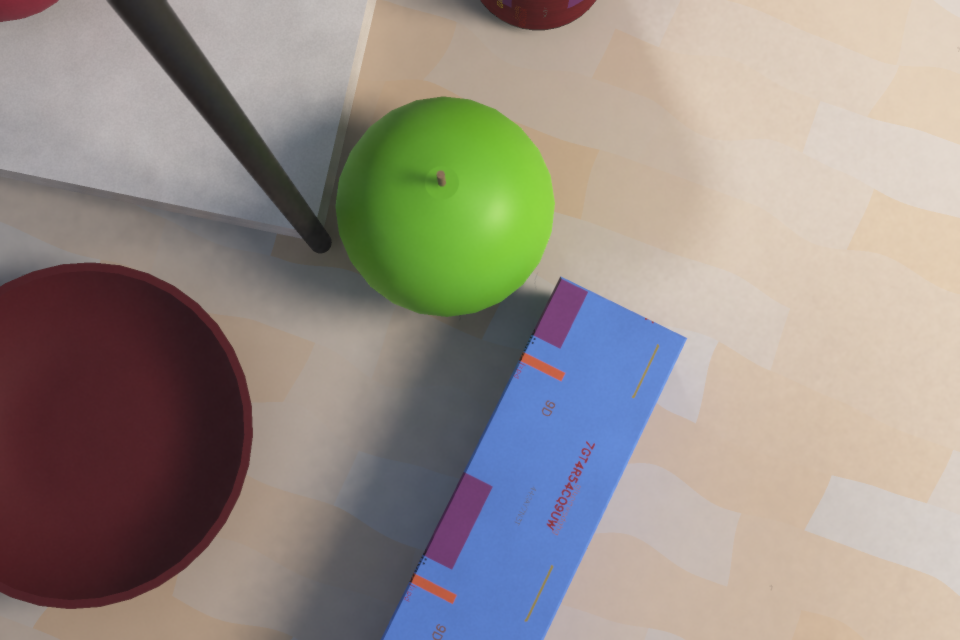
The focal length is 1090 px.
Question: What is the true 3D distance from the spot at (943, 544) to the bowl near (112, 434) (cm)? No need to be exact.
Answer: 30 centimetres.

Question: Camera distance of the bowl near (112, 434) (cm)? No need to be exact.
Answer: 39 centimetres.

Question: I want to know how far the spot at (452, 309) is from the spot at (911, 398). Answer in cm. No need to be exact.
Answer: 17 centimetres.

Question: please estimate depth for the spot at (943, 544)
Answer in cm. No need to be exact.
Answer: 39 centimetres.

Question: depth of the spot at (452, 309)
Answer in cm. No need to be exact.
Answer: 36 centimetres.

